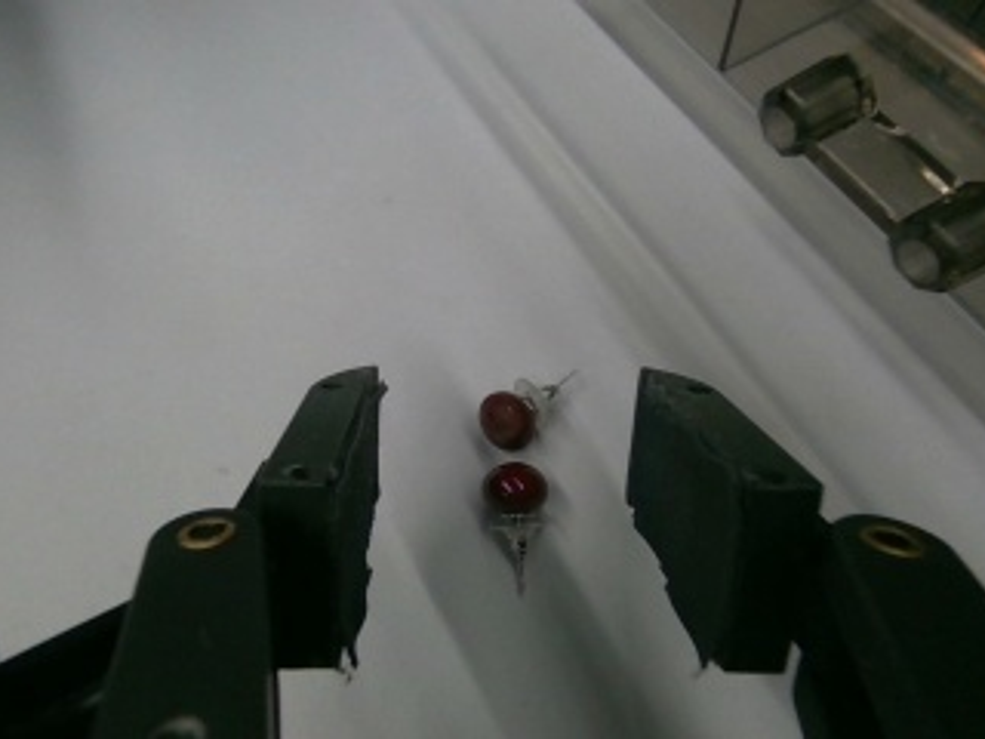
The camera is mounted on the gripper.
the small red bead near (515, 484) width (cm): 1.1
viewer distance to the small red bead near (515, 484) (cm): 11.6
